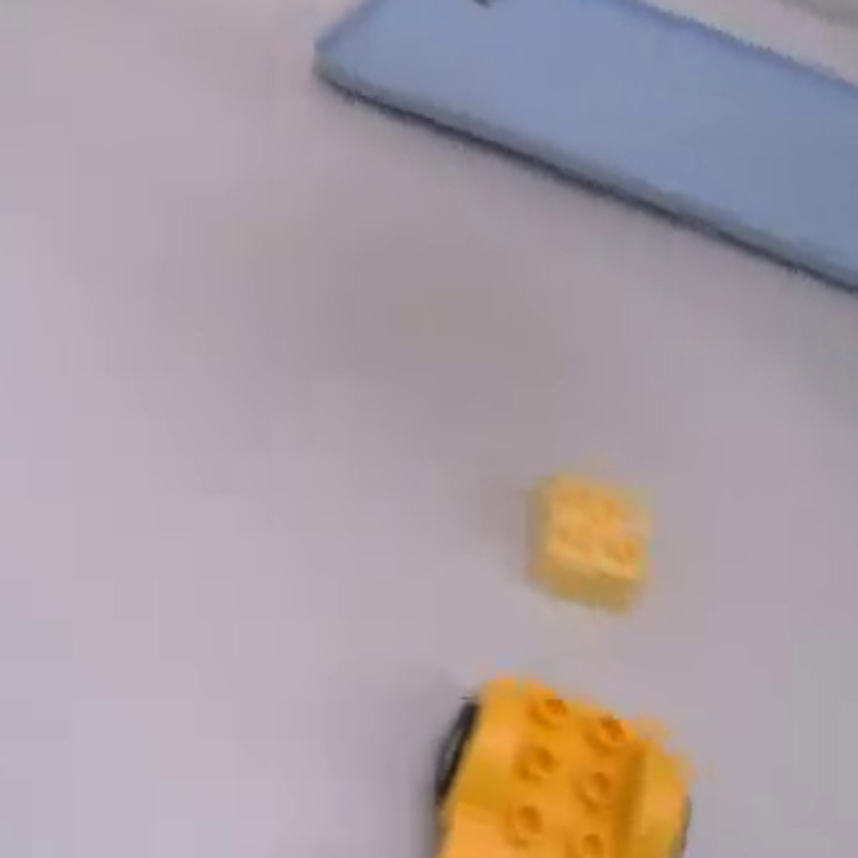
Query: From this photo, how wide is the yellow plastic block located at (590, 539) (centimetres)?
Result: Something like 3.6 cm.
